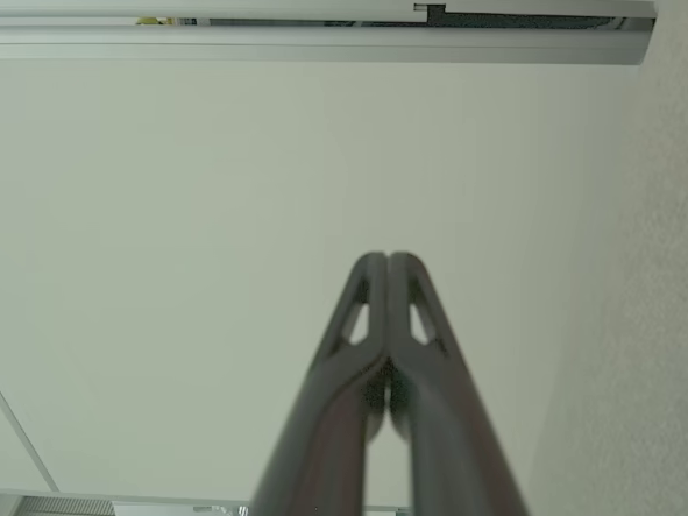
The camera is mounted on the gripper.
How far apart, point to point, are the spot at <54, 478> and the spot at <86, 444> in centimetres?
17.1 cm.

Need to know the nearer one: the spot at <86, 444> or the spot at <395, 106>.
The spot at <395, 106>.

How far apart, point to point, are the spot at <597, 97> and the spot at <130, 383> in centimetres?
87.8 cm.

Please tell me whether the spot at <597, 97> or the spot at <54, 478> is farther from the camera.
The spot at <54, 478>.

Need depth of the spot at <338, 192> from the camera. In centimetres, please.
77.0 cm.

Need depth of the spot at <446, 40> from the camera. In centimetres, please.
63.3 cm.

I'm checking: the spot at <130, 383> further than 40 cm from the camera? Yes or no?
Yes.

